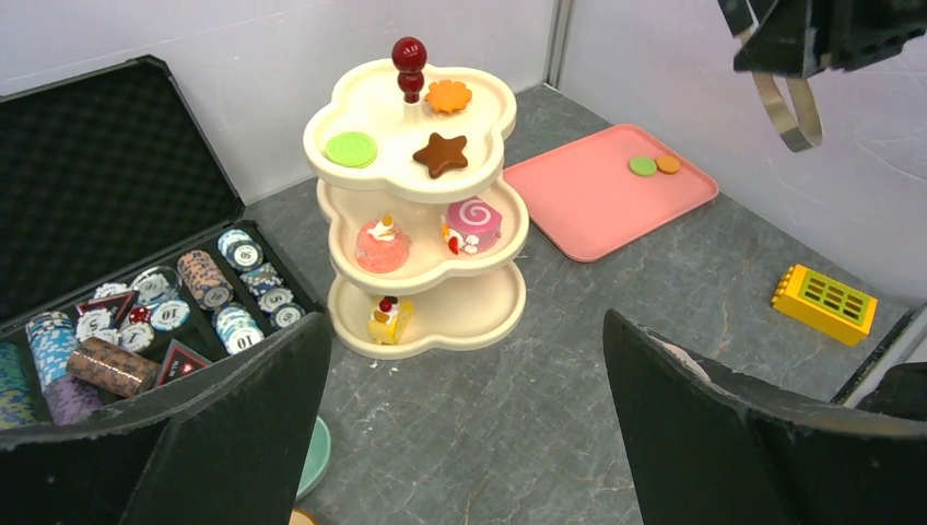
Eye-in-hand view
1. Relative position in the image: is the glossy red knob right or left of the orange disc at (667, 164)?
left
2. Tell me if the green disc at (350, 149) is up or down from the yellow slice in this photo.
up
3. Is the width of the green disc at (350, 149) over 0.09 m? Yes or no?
No
